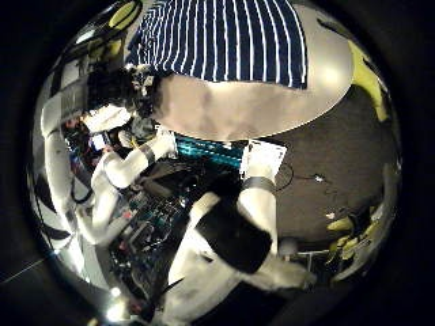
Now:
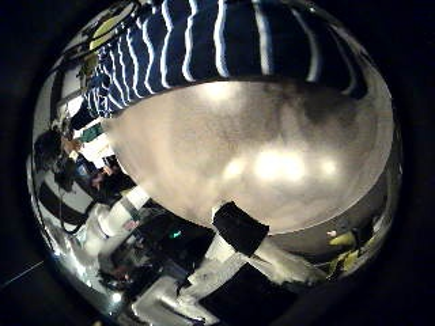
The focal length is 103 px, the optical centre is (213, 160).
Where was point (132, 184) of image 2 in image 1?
hidden
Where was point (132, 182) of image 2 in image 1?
hidden
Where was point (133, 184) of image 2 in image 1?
hidden
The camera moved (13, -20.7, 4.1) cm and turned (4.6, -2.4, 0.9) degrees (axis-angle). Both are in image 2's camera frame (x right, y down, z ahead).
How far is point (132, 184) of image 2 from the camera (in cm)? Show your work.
Match in image 1: hidden, so can't triangulate
Estimated depth ≈ 134.0 cm
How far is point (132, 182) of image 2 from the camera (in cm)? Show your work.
Match in image 1: hidden, so can't triangulate
Estimated depth ≈ 134.3 cm
